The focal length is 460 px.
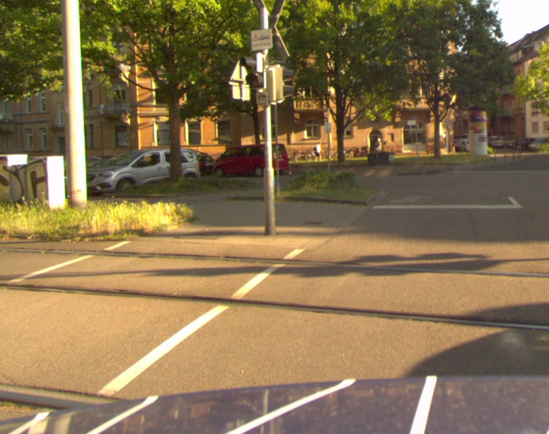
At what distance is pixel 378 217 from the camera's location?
10.6 m

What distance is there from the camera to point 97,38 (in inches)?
591

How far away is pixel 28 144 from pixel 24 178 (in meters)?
46.1

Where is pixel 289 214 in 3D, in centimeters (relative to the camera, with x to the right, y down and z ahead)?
(46, -6, 1186)

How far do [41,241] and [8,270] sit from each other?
1.71m

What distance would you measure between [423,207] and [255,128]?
1337 inches

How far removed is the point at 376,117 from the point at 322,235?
102 feet

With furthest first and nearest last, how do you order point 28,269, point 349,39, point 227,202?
point 349,39 → point 227,202 → point 28,269

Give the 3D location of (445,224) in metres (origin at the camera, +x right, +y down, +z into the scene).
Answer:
(3.34, 0.23, 8.84)

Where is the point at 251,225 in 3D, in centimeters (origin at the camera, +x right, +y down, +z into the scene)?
(-35, 15, 1049)

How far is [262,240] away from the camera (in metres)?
8.79

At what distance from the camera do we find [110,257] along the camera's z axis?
858 cm

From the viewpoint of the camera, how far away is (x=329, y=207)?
41.3 feet

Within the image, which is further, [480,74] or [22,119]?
[22,119]

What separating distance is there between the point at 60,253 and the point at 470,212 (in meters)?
7.48

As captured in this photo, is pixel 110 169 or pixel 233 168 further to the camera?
pixel 233 168

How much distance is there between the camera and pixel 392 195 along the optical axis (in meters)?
15.1

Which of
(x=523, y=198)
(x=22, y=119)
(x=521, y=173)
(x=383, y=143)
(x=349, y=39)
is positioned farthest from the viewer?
(x=22, y=119)

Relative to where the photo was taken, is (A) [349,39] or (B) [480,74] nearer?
(B) [480,74]

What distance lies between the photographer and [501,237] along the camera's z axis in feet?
22.6

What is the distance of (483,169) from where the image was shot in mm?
22369

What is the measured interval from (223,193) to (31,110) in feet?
143

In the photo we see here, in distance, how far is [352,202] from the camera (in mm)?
12957
